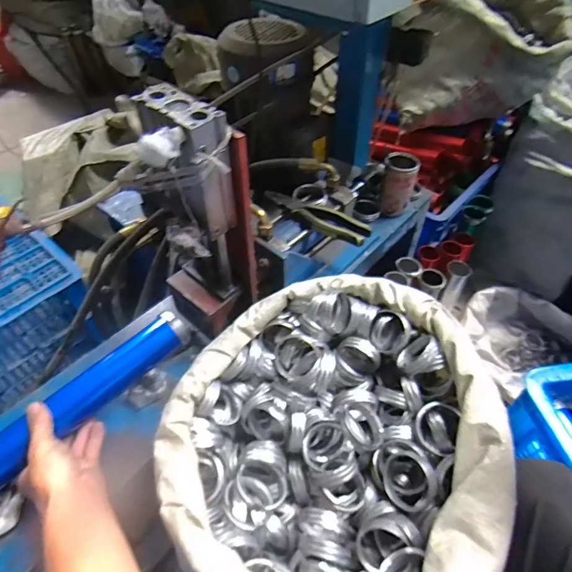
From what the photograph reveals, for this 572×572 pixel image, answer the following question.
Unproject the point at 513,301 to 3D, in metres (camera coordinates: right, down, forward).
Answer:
(0.650, 0.045, 1.102)

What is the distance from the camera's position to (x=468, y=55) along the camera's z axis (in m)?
0.868

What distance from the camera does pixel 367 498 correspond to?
0.445m

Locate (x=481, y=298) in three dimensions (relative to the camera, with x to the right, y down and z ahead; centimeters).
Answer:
(56.0, 3.5, 110.7)

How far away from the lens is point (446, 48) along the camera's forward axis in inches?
35.11

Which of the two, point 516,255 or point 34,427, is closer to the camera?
point 34,427

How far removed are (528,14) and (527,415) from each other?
3.302 ft

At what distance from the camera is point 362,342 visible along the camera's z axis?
0.508 meters

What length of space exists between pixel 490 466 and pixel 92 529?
380 millimetres

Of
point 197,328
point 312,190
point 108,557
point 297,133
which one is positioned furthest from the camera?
point 297,133

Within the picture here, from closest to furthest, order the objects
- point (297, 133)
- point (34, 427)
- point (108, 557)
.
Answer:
point (108, 557) < point (34, 427) < point (297, 133)

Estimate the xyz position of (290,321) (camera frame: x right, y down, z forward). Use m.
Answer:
(0.006, 0.049, 0.539)

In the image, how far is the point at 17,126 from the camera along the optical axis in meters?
1.620

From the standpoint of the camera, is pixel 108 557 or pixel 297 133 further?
pixel 297 133

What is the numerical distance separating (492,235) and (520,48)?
1.666ft

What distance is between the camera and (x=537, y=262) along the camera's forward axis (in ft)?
3.499

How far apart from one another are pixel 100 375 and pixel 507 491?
47.4 cm

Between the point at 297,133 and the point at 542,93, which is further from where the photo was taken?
the point at 542,93

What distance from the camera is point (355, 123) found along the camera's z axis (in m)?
0.739

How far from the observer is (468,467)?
39.0 centimetres

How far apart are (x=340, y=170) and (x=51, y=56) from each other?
6.620 feet

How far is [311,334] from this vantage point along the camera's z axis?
50.3cm

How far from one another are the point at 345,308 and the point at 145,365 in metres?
0.283
